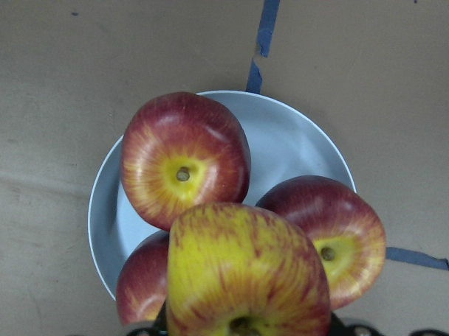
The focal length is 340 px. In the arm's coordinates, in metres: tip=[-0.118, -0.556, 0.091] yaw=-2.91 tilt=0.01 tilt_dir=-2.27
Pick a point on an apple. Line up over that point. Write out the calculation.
Apple: at (185, 152)
Going straight down, the gripper lands at: (229, 241)
Gap right in the picture ≈ -0.024 m
Gap up in the picture ≈ 0.068 m
Picture right, in the arm's axes = (cos(yaw), sin(yaw)) = (cos(-2.91), sin(-2.91)) = (-0.973, -0.230)
Picture up, in the arm's axes = (-sin(yaw), cos(yaw)) = (0.230, -0.973)
Move = gap right · picture right + gap up · picture up = -0.024 · (-0.973, -0.230) + 0.068 · (0.230, -0.973) = (0.039, -0.061) m
New position = tip + move = (-0.118, -0.556) + (0.039, -0.061) = (-0.079, -0.617) m
Length of the move = √(0.039² + (-0.061)²) = 0.072 m
Lined up to begin with (within 0.02 m)? 0.072 ≥ 0.02, so no
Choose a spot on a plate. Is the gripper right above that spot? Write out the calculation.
Plate: at (290, 147)
Going straight down, the gripper lands at: (229, 241)
Gap right in the picture ≈ 0.044 m
Gap up in the picture ≈ 0.069 m
Picture right, in the arm's axes = (cos(yaw), sin(yaw)) = (cos(-2.91), sin(-2.91)) = (-0.973, -0.230)
Picture up, in the arm's axes = (-sin(yaw), cos(yaw)) = (0.230, -0.973)
Move = gap right · picture right + gap up · picture up = 0.044 · (-0.973, -0.230) + 0.069 · (0.230, -0.973) = (-0.027, -0.077) m
New position = tip + move = (-0.118, -0.556) + (-0.027, -0.077) = (-0.145, -0.633) m
Length of the move = √((-0.027)² + (-0.077)²) = 0.082 m
Lined up (within 0.02 m)? 0.082 ≥ 0.02, so no
